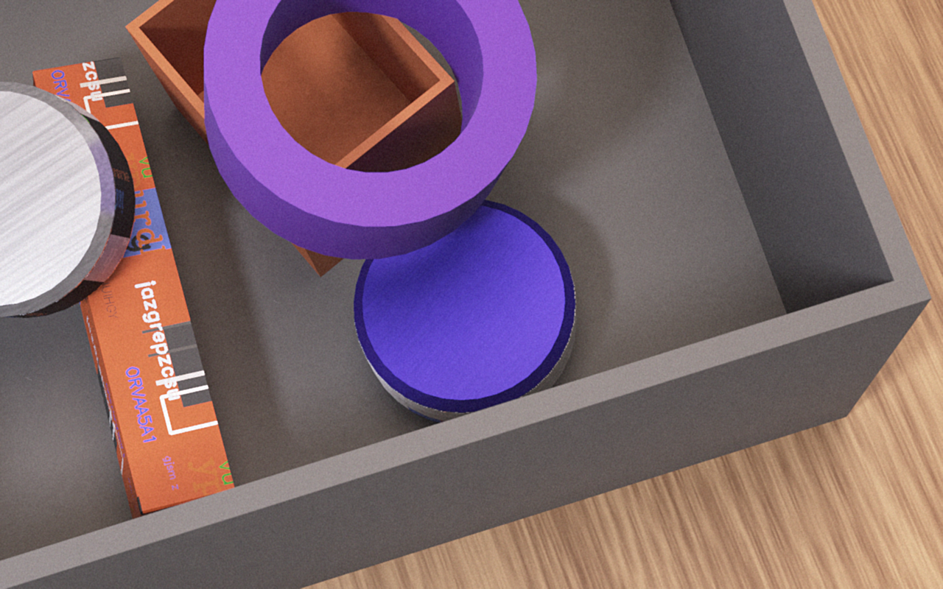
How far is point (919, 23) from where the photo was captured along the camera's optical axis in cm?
69.1

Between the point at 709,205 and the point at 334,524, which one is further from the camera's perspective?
the point at 709,205

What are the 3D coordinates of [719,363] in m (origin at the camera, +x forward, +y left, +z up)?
(0.485, -0.072, -0.020)

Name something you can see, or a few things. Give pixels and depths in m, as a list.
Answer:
- box (145, 327): 0.627 m

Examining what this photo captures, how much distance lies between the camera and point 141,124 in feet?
2.297

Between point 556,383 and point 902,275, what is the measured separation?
0.646 feet

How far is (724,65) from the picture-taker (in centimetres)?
63.0

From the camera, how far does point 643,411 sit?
0.516 m

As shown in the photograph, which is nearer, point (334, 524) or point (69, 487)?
point (334, 524)

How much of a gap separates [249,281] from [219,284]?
1.2 centimetres

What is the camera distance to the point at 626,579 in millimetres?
638

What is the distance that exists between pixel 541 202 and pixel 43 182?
199 mm

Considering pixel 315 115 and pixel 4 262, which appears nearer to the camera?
pixel 4 262

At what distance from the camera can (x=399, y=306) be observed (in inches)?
24.96

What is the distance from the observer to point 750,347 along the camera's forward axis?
0.485m

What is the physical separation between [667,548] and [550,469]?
9.8 cm

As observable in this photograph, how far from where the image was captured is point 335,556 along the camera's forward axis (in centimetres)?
60.0

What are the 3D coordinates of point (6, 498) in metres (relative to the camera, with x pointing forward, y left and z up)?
(0.660, 0.184, -0.081)
